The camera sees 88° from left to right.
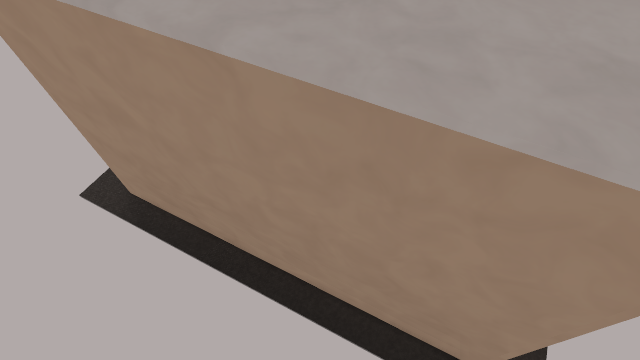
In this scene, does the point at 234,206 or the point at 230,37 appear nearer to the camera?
the point at 230,37

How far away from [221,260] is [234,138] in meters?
2.25

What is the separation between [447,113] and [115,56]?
2018 mm

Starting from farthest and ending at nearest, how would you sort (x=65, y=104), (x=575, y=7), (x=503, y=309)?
(x=65, y=104) > (x=503, y=309) > (x=575, y=7)

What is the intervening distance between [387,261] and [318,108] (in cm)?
137.9

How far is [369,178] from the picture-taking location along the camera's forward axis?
1.82 m

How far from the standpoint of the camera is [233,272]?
12.686ft

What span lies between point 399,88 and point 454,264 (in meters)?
1.24

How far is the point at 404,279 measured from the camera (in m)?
2.56

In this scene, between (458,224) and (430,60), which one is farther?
(458,224)

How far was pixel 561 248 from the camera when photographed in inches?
60.66

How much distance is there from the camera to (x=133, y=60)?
2036mm

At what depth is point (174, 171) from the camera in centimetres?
312.8

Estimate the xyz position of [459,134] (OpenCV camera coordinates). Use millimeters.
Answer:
(557, -182, 1333)

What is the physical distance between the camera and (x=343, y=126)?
1610 millimetres

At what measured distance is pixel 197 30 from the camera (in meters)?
1.64

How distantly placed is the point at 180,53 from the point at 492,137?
1.57 m

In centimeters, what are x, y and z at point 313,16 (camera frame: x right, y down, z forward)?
(-3.3, -84.2, 172.1)

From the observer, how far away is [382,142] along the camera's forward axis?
5.143 ft

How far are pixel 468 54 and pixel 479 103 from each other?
1.096 ft

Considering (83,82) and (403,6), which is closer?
(403,6)

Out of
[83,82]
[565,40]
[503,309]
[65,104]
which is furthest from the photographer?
[65,104]

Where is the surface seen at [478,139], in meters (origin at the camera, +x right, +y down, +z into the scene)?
(0.621, -0.159, 1.309)
